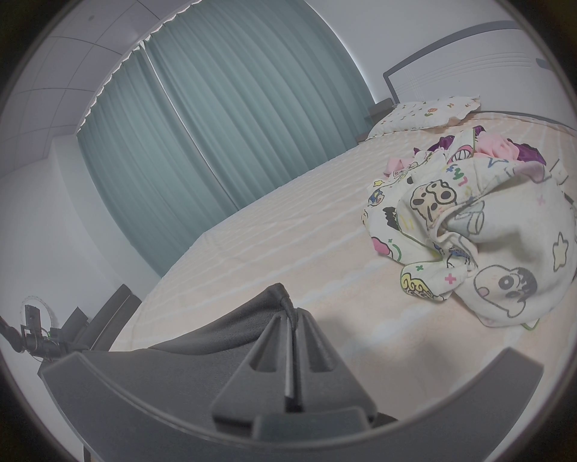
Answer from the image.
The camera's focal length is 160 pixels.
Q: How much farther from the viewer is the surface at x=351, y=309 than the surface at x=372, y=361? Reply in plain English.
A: The extra depth of the surface at x=351, y=309 over the surface at x=372, y=361 is 5.1 cm.
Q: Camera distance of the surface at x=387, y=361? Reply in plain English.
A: The range from the camera to the surface at x=387, y=361 is 8.6 cm.
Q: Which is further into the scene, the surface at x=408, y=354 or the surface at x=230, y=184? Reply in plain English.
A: Depth comparison of the surface at x=408, y=354 and the surface at x=230, y=184: the farther is the surface at x=230, y=184.
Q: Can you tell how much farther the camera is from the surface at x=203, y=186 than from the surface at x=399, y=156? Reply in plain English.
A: The depth offset of the surface at x=203, y=186 relative to the surface at x=399, y=156 is 99.5 cm.
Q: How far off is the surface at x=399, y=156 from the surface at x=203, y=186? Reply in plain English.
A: In the real scene, the surface at x=203, y=186 and the surface at x=399, y=156 are separated by 158.1 cm, point to point.
